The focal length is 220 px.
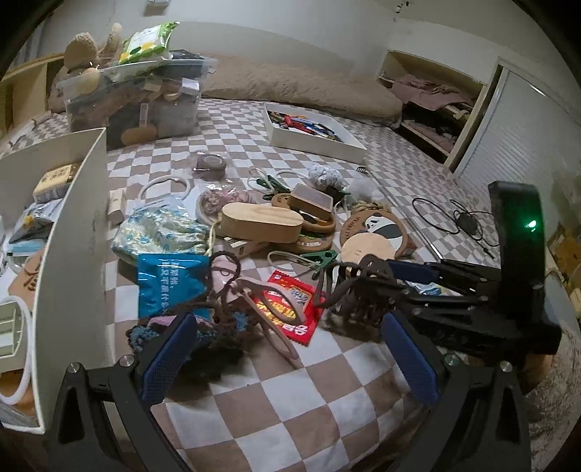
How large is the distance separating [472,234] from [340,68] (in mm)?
1307

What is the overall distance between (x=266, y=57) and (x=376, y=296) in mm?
1338

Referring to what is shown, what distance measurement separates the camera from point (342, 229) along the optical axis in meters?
0.31

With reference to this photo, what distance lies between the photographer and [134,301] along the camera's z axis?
167mm

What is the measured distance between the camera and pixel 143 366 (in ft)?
0.20

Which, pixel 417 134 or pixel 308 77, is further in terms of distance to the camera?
pixel 417 134

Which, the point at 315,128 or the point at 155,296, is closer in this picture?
the point at 155,296

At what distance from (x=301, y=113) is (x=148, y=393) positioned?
2.867 ft

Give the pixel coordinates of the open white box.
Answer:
(78, 218)

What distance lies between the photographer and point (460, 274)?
0.15m

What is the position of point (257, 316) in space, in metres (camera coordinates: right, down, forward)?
(-0.025, 0.055, 0.176)

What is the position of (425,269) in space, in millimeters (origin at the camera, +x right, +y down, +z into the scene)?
(128, 19, 180)

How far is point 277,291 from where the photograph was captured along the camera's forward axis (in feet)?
0.66

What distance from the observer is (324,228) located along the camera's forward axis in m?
0.28

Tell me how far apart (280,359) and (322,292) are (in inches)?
3.26

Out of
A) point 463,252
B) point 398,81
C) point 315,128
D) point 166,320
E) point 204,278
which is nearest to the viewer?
point 166,320

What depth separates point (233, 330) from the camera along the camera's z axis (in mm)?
146

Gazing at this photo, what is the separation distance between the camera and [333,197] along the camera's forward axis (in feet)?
1.18
